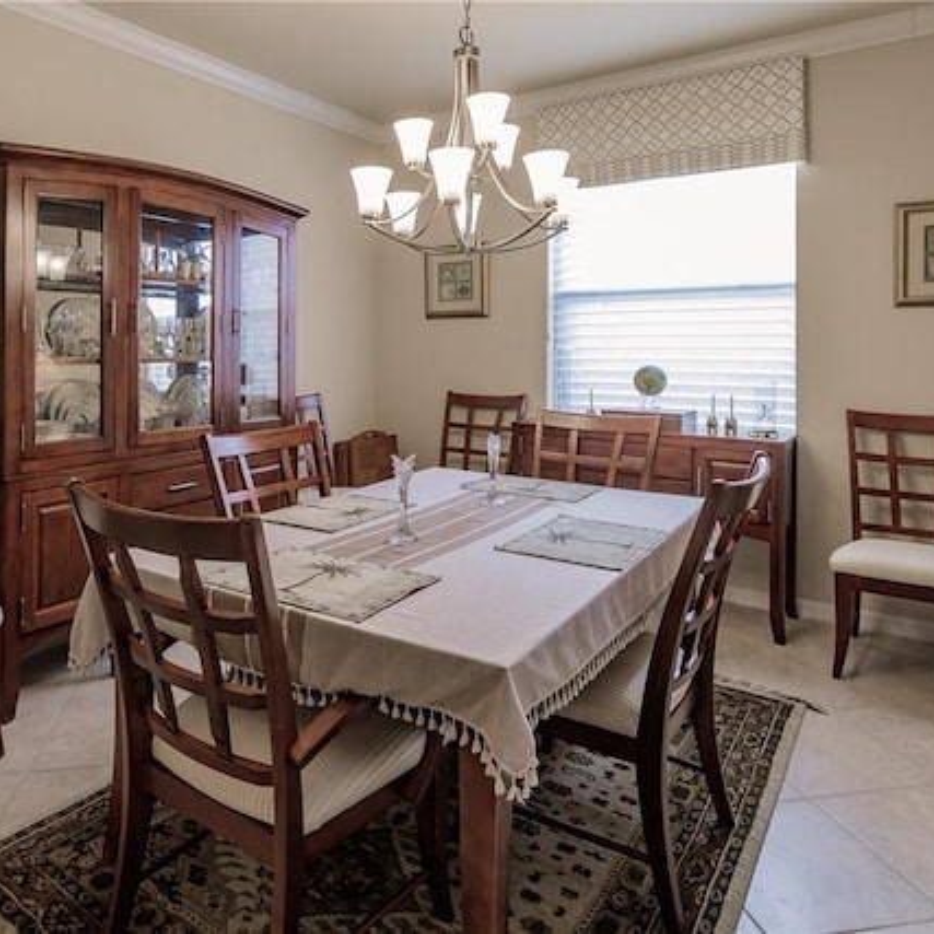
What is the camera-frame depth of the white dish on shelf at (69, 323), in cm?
279.4
